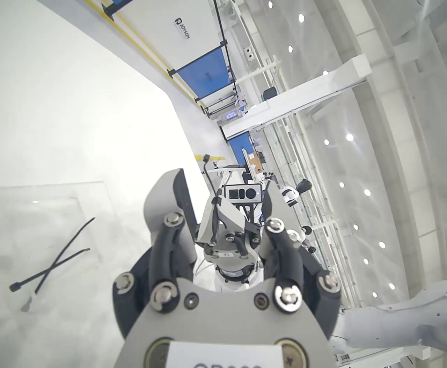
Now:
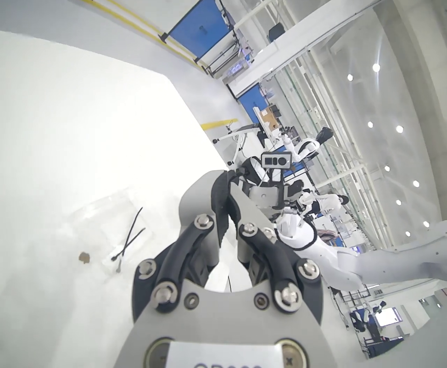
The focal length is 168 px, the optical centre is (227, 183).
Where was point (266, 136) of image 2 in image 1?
[250, 177]
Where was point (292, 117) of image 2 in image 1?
[274, 167]
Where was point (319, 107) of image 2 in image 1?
[298, 162]
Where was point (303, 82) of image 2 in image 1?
[287, 139]
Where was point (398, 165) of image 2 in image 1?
[366, 225]
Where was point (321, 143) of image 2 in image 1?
[300, 193]
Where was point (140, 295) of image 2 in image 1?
on the gripper
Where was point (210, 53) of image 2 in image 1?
[210, 97]
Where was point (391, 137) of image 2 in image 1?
[360, 198]
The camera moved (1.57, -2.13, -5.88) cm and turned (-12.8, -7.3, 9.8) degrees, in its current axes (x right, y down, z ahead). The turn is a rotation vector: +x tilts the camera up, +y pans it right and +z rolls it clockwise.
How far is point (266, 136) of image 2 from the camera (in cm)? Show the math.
In image 1: (250, 177)
Lens distortion: small
Without the rotation = (250, 177) rotated by (12.8, 7.3, -9.8) degrees = (269, 132)
Shift in y = 132 - 136 = -4 px, too small to triangulate
Estimated depth ~ 224.5 cm
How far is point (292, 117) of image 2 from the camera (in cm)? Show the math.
In image 1: (274, 167)
Lens distortion: small
Without the rotation = (274, 167) rotated by (12.8, 7.3, -9.8) degrees = (294, 115)
Shift in x = 294 - 292 = 2 px, too small to triangulate
Estimated depth ~ 512.5 cm
